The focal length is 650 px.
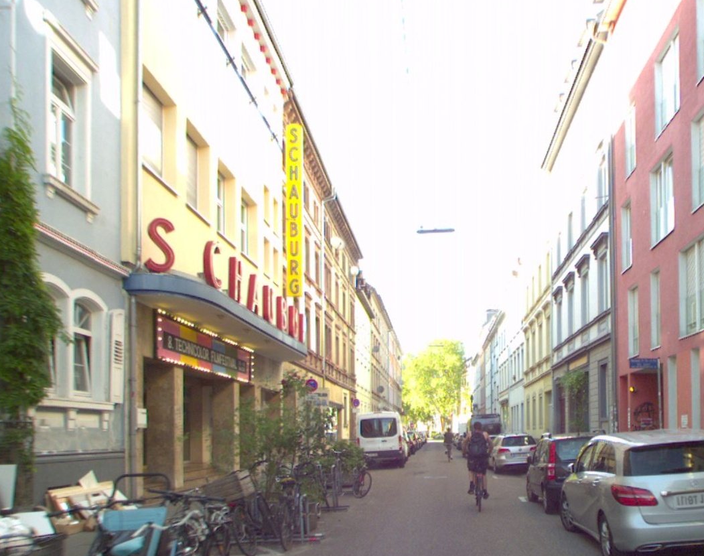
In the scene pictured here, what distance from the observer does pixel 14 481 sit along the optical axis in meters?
8.55

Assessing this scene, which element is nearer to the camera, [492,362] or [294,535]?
[294,535]

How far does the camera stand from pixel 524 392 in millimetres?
42988

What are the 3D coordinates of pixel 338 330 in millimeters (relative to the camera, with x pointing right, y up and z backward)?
(-620, -3233, -40107)

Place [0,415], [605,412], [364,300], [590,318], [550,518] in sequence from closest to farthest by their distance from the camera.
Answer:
[0,415] → [550,518] → [605,412] → [590,318] → [364,300]

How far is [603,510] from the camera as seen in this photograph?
7084mm

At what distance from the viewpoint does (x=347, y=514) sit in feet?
38.8

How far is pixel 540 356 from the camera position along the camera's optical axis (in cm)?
3664

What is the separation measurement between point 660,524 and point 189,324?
1190 centimetres

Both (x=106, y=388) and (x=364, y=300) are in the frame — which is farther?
(x=364, y=300)

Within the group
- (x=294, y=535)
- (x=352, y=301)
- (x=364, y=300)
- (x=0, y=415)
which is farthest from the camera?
(x=364, y=300)

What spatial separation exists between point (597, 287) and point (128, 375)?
17223mm

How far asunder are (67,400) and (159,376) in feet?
14.6

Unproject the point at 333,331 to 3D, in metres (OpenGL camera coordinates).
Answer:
(-0.89, -3.08, -37.69)

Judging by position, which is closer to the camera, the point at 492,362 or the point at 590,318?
the point at 590,318

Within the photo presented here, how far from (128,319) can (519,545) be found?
864 centimetres

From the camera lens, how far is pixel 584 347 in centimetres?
2424

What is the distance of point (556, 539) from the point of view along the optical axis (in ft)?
28.1

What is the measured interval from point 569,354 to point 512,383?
2429cm

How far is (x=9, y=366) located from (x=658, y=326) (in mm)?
15073

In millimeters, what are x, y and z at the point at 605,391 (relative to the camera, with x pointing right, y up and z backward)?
(9206, -3909, -22283)

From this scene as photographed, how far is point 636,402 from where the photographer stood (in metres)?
18.7

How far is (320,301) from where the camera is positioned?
34.5m
